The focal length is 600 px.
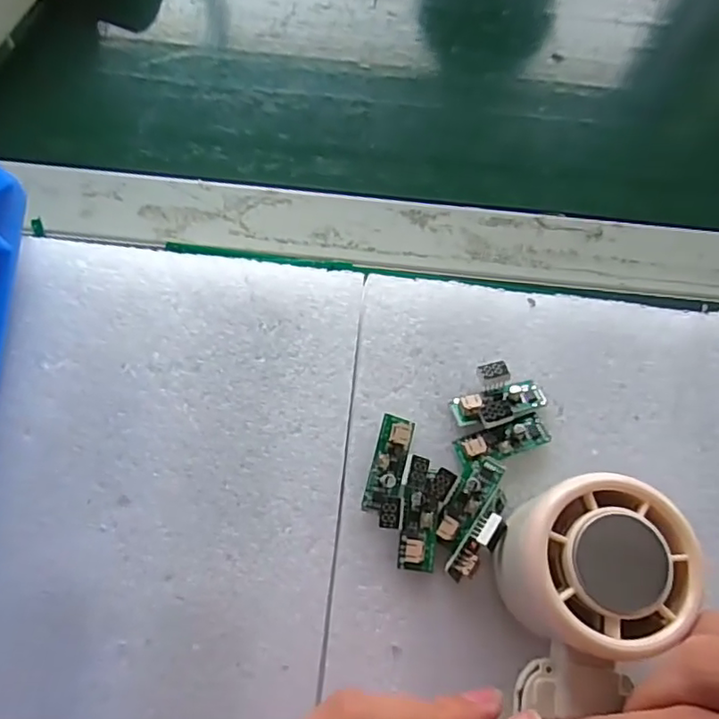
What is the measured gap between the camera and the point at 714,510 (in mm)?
246

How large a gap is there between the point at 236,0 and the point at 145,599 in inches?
13.33

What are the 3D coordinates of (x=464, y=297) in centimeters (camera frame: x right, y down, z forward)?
(4.7, -2.8, 26.8)

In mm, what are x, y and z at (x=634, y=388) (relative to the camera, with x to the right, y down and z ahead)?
(120, 13, 262)

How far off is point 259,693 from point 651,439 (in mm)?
187

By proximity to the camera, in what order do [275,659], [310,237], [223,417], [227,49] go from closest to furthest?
[275,659]
[223,417]
[310,237]
[227,49]

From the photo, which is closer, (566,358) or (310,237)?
(566,358)

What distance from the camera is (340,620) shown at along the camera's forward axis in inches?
9.00

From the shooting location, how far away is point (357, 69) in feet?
1.165

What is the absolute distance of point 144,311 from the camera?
26.2cm

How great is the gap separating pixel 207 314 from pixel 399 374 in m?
0.087

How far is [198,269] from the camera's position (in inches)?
10.51

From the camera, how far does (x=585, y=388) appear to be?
261mm

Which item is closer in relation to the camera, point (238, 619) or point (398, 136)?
point (238, 619)

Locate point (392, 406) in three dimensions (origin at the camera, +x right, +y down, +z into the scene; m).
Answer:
(0.014, 0.020, 0.252)

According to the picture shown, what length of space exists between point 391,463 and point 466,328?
0.228 ft

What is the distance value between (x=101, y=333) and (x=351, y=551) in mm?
140

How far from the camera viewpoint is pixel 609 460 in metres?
0.249

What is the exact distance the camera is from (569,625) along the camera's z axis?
7.12 inches

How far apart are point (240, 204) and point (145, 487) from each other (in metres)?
0.155

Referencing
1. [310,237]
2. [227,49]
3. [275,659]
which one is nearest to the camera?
[275,659]

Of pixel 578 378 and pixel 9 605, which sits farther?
pixel 578 378

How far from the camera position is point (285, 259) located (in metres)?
0.307
